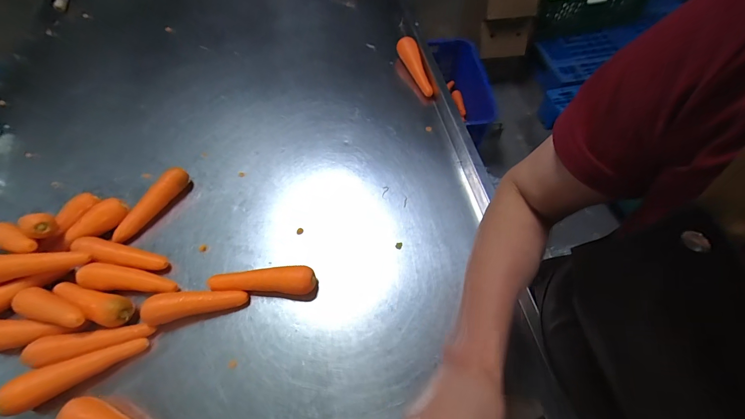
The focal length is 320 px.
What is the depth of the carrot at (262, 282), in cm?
53.6
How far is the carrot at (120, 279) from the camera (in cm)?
55.4
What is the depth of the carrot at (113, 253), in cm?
57.2
